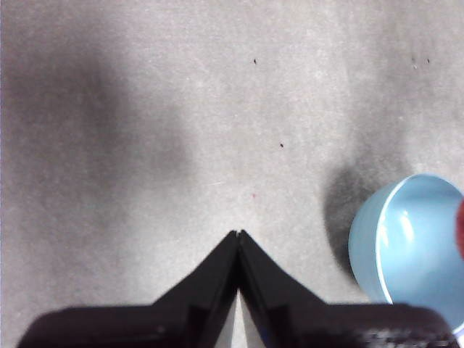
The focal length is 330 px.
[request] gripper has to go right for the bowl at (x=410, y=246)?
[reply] yes
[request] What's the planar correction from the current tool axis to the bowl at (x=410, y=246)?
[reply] 16.4 centimeters right / 10.3 centimeters down
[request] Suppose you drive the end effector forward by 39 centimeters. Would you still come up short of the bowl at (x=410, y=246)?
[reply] no
